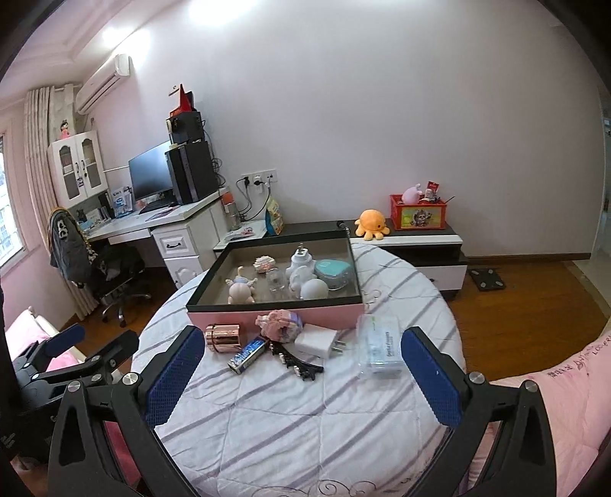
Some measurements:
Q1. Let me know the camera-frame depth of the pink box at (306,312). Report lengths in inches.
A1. About 12.9 in.

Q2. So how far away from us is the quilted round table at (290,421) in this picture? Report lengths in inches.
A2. Roughly 8.8 in.

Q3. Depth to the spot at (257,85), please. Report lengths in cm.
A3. 118.6 cm, roughly.

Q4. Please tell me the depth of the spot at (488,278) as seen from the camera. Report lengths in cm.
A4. Looks like 130.9 cm.

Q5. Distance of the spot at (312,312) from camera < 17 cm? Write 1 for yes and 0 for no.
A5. 0

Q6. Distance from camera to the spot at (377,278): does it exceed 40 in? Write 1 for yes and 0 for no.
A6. 0

